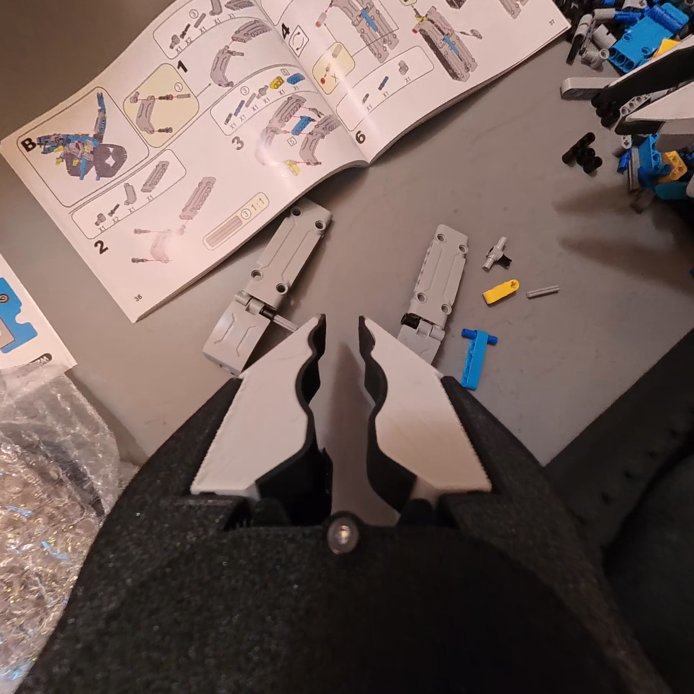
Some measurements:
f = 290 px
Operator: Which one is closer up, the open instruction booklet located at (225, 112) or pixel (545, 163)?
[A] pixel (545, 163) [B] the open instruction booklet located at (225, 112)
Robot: B
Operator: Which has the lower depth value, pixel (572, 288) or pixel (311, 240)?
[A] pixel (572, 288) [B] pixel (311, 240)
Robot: B
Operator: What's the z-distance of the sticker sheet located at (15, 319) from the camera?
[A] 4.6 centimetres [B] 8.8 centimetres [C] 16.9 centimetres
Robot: C
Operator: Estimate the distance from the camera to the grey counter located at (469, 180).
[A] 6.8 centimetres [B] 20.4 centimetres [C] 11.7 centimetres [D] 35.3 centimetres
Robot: B
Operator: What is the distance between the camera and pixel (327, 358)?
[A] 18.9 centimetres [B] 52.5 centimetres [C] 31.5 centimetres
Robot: A
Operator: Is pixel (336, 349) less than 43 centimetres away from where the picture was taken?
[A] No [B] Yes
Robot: B
